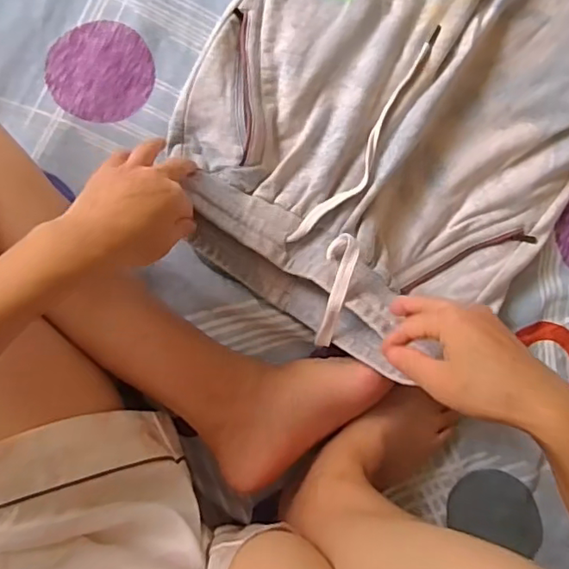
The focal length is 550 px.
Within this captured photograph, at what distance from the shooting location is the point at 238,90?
1.543ft

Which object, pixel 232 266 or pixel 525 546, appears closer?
pixel 232 266

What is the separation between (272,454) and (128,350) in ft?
0.460

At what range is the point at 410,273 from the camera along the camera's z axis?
503 mm

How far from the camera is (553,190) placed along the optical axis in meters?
0.506

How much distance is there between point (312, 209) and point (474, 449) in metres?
0.269

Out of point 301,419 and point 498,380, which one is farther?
point 301,419

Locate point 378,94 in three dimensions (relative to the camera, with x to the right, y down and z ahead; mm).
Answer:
(88, -180, 482)

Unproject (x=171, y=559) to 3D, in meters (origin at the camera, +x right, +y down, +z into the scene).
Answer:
(-0.068, 0.165, 0.375)

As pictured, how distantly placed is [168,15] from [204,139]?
0.123 m

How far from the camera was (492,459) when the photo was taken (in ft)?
1.755

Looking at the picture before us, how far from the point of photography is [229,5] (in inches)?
18.52

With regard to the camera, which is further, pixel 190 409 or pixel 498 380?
pixel 190 409

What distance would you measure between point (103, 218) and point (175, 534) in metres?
0.212

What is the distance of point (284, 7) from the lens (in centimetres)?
47.4

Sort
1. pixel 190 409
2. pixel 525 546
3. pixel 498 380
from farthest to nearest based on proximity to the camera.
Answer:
pixel 525 546, pixel 190 409, pixel 498 380

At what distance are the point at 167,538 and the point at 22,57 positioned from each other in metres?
0.407

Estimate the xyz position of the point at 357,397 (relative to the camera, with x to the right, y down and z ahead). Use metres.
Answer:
(0.062, 0.087, 0.468)

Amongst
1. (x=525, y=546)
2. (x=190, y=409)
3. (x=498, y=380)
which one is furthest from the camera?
(x=525, y=546)

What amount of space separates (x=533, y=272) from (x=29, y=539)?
457mm

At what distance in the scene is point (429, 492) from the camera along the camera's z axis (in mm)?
527

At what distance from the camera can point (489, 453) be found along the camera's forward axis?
53.3 cm

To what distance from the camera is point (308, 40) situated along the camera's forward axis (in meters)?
0.474
